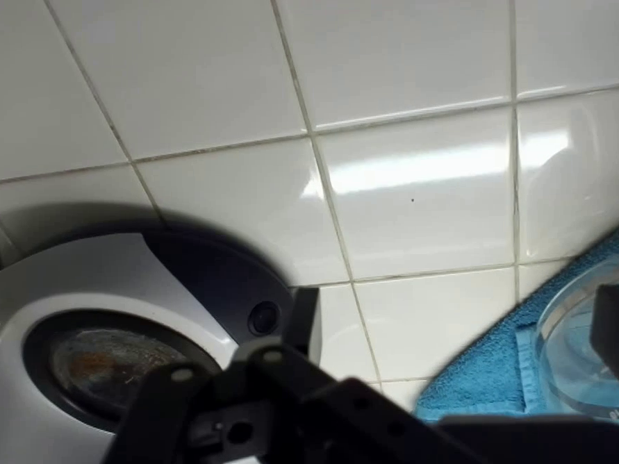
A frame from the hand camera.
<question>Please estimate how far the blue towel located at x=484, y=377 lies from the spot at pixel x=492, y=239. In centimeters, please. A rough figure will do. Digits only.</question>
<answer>12</answer>
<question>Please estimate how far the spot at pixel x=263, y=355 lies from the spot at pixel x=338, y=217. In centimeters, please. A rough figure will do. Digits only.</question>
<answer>21</answer>
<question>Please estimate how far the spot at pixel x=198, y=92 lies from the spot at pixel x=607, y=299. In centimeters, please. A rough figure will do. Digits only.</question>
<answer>23</answer>
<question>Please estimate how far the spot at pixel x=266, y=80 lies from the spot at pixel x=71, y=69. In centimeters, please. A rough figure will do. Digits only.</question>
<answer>11</answer>
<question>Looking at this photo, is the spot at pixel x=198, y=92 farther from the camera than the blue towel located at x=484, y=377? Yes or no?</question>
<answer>no</answer>
